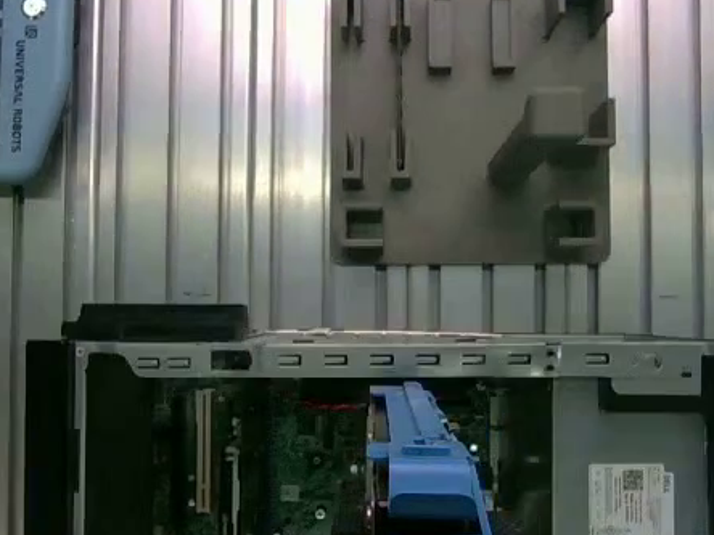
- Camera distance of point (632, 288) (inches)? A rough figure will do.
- Roughly 19in
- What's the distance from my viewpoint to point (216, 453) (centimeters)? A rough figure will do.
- Roughly 45cm
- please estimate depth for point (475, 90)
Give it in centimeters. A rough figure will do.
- Roughly 48cm
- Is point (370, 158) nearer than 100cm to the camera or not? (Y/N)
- Y
